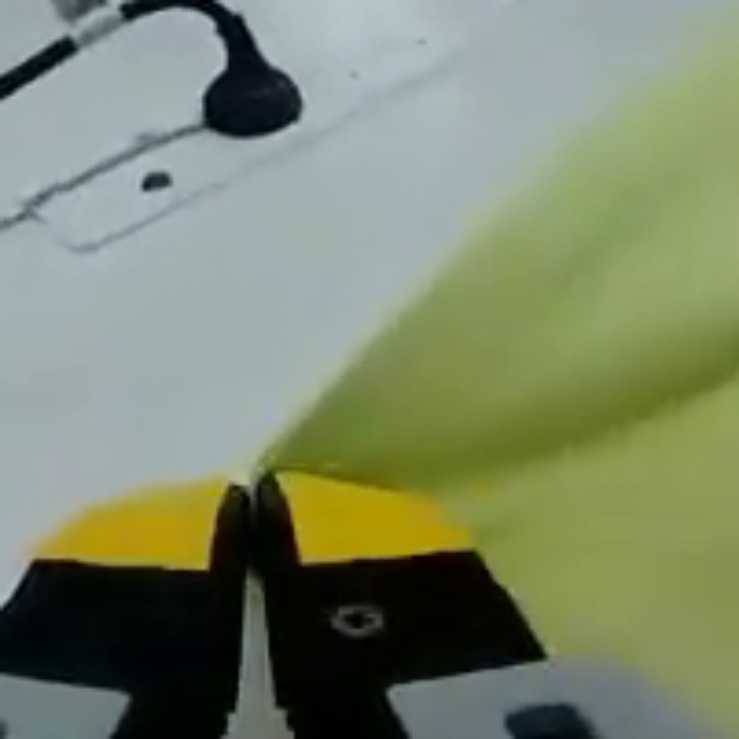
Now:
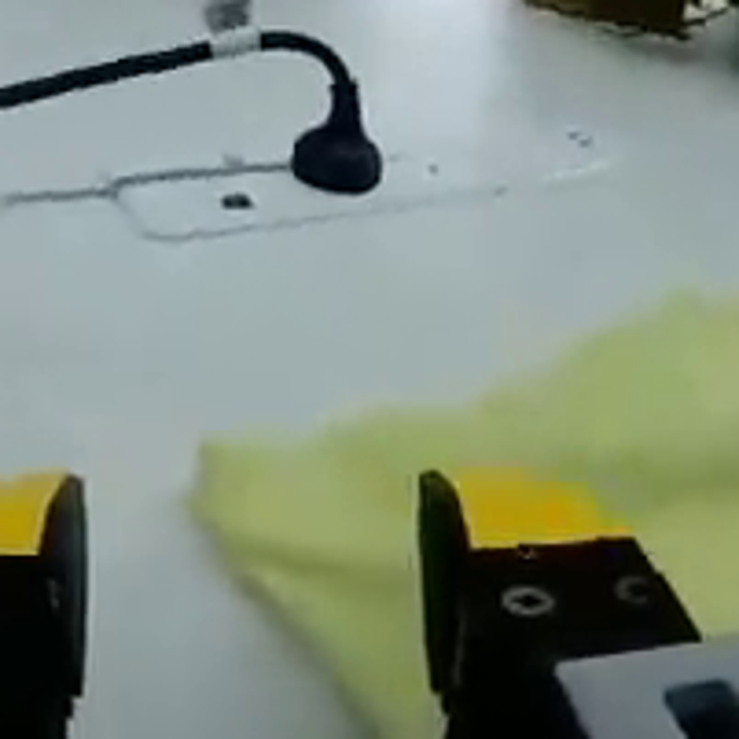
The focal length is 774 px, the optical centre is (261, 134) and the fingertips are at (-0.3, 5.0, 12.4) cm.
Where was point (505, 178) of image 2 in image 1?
[431, 58]
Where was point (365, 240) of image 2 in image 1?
[300, 171]
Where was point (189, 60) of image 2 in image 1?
[58, 59]
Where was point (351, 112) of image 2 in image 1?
[246, 49]
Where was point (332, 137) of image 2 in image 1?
[236, 81]
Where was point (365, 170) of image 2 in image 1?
[281, 103]
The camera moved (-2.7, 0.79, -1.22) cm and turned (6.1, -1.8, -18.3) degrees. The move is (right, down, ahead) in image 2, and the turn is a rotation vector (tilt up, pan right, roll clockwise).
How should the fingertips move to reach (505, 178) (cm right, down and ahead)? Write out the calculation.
In image 1: (431, 58)
Lens distortion: too large to triangulate
Estimated depth: about 34.6 cm
Right of the camera: about 11.3 cm
Down from the camera: about 2.0 cm
Offset = (right, down, depth) - fingertips = (11.3, 2.0, 34.6) - (-0.3, 5.0, 12.4) = (11.6, -3.0, 22.2) cm
Would closing now pinch that exact spot? no
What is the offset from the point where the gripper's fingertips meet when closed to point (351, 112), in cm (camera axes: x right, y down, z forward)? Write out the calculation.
In image 1: (246, 49)
Lens distortion: small
Corrected for the turn = (246, 49) rotated by (-6.1, 1.8, 18.3) degrees = (284, 134)
Parallax in x = 284 - 351 = -67 px
Pixels from centre = 284 - 261 = 23 px
Depth = (focal length * move right - pixels from centre * move ahead) / parallax = (774 * (-2.7) - 23 * (-1.22)) / (-67) = (-2089.8 - (-28.06)) / (-67) = -2061.74 / (-67) = 30.8 cm
Right of the camera = (x - centre x) * depth / focal length = (351 - 261) * 30.8 / 774 = 3.6 cm
Down from the camera = (y - centre y) * depth / focal length = (112 - 134) * 30.8 / 774 = -0.9 cm
Offset = (right, down, depth) - fingertips = (3.6, -0.9, 30.8) - (-0.3, 5.0, 12.4) = (3.9, -5.9, 18.4) cm
Would closing now pinch that exact spot? no
